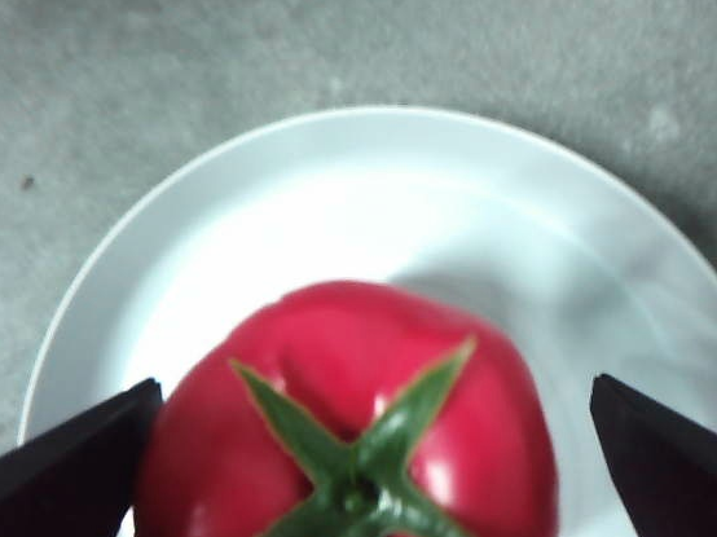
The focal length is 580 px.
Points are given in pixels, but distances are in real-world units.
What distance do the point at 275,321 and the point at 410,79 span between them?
9.2 centimetres

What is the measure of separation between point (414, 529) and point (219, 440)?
0.108 feet

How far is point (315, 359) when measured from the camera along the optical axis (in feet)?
0.320

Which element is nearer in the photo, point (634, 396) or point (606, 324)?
point (634, 396)

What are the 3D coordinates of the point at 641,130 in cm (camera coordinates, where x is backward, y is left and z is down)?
(-14.8, -7.3, -3.6)

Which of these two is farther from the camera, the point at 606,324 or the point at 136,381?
the point at 136,381

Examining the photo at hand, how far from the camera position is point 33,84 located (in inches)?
7.72

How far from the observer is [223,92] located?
179 mm

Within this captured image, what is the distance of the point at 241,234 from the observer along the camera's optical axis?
16.7 centimetres

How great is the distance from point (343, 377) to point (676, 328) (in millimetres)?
86

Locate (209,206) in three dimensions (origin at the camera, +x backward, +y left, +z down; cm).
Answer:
(-16.5, 4.2, -1.8)

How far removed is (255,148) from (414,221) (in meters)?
0.047

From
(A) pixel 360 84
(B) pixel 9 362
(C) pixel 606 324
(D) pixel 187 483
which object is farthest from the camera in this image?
(B) pixel 9 362

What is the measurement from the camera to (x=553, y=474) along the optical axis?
9.6 centimetres

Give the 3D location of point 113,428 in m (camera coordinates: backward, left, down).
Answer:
(-0.105, 0.043, 0.028)

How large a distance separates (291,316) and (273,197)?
0.068m

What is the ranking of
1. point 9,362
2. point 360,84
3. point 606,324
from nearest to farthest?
1. point 606,324
2. point 360,84
3. point 9,362

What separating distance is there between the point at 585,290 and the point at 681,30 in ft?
0.239

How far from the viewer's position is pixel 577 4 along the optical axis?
15.5 centimetres

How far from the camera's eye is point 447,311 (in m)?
0.106

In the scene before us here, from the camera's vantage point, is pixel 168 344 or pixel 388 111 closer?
pixel 388 111

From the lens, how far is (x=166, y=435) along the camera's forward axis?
10.0 centimetres

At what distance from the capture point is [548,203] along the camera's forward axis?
14.4 centimetres
